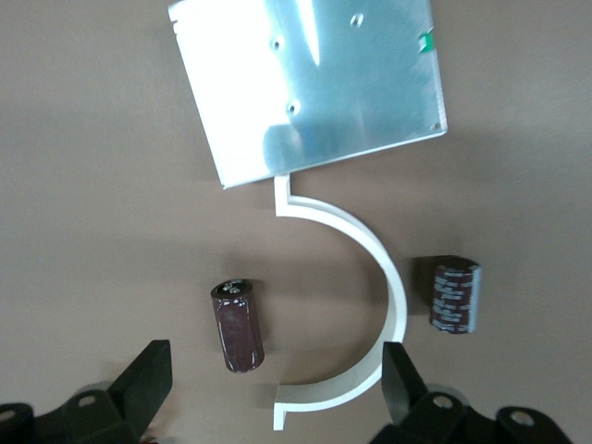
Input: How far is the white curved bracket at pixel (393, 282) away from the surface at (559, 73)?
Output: approx. 16.4 centimeters
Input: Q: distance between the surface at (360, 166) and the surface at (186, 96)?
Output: approx. 12.3 centimeters
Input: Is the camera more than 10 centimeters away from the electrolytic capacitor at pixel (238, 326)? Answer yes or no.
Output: yes
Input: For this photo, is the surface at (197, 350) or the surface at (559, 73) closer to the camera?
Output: the surface at (559, 73)
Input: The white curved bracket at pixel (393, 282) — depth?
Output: approx. 23.6 centimeters
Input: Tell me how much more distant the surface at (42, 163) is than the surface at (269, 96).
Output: approx. 5.4 centimeters
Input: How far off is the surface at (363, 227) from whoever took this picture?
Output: approx. 23.9 centimeters
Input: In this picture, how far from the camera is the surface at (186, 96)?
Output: approx. 23.2 centimeters
